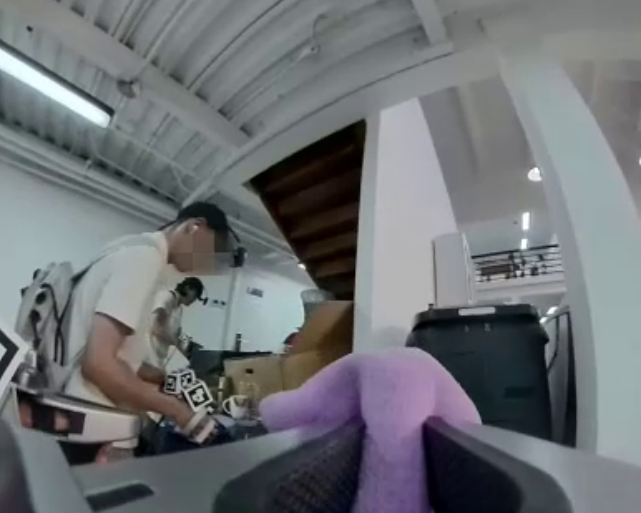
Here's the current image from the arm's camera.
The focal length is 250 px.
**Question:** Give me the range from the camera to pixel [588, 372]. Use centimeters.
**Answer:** The camera is 34.9 centimeters from pixel [588, 372].

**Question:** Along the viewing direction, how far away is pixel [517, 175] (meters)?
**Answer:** Depth: 4.066 meters.

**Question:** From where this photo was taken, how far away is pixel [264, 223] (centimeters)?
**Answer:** I'd say 316.1 centimeters.

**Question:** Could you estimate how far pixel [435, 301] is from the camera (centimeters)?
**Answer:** Close to 177.4 centimeters.

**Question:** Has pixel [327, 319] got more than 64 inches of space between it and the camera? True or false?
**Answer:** false

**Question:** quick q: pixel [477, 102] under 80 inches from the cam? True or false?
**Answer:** false

